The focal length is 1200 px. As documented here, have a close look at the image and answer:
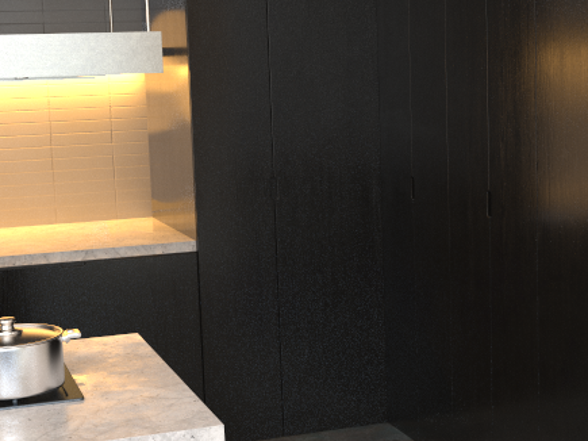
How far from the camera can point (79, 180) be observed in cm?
617

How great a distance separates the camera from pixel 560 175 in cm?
403

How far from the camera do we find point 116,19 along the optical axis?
20.1ft

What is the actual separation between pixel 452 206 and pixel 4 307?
1.94 meters

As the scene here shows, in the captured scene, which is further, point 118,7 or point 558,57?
point 118,7

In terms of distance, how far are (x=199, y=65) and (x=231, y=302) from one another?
1067 millimetres

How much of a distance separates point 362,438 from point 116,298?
4.26ft

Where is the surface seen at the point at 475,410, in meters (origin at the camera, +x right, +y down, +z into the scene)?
(0.73, 0.77, 4.80)

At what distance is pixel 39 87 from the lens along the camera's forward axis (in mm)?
6059

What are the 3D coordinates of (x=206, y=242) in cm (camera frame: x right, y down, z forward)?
(-39, 10, 536)

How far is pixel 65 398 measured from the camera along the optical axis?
281 centimetres

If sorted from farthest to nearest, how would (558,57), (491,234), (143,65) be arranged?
(491,234)
(558,57)
(143,65)

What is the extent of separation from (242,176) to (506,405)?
161 cm

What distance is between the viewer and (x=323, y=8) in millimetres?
5411

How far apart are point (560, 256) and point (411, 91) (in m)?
1.36

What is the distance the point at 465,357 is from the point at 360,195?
1056 millimetres

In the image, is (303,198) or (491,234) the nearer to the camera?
(491,234)

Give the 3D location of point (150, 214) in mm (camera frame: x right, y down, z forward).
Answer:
(-749, -31, 6304)

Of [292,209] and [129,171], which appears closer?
[292,209]

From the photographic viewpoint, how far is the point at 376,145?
556 centimetres

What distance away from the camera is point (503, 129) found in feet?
14.4

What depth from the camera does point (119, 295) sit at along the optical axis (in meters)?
5.27

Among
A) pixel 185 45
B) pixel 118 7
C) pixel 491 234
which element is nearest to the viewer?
pixel 491 234
